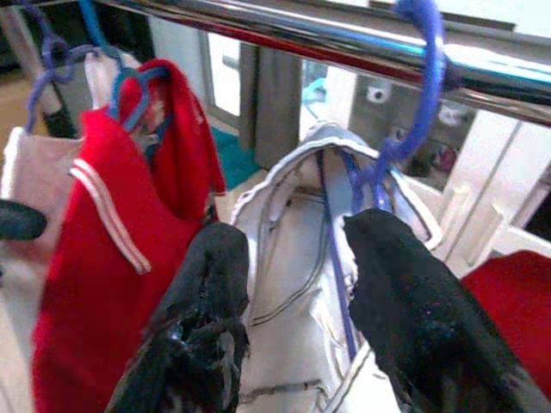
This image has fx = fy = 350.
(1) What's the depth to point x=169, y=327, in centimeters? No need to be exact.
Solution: 6 cm
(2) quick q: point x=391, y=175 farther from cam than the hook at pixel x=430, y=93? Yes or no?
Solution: yes
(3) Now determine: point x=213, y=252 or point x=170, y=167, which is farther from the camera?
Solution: point x=170, y=167
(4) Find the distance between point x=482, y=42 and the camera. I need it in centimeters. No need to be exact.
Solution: 10 cm
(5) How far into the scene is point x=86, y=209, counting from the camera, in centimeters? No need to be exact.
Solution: 21 cm
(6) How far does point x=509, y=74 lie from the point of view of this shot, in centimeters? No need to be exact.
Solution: 10 cm
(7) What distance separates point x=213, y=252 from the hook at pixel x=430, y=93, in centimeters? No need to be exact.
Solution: 9 cm
